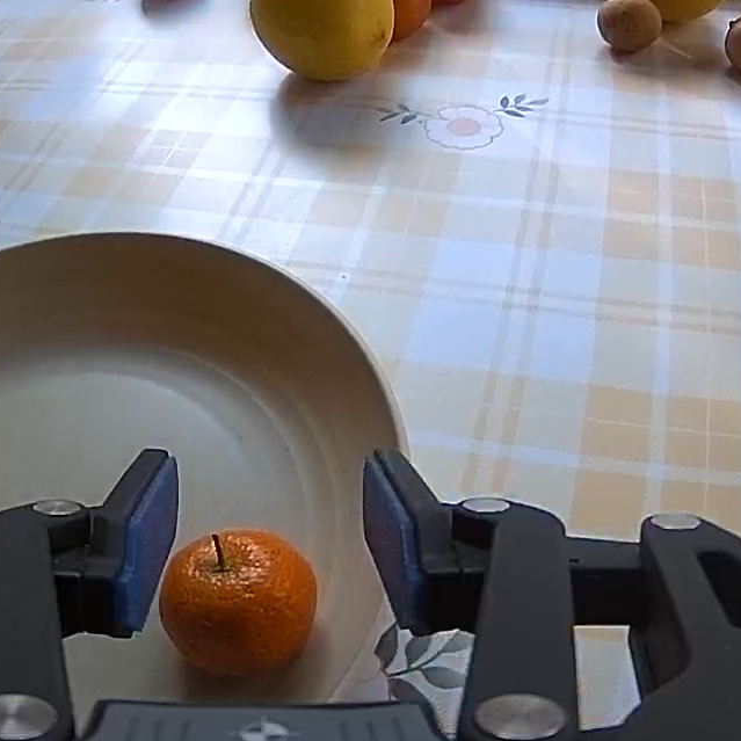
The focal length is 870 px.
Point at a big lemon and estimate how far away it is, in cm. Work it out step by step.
Pixel: (318, 11)
Opposite edges: (251, 16), (393, 16)
Apparent size = 393 - 251 = 142 px
Real size ~ 5.8 cm
Depth = focal length * real size / apparent size = 870 * 5.8 / 142 = 35.5 cm
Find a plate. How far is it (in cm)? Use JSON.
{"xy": [35, 367], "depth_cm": 26.0}
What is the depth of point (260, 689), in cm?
17.5
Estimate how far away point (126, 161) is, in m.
0.34
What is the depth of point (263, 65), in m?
0.38
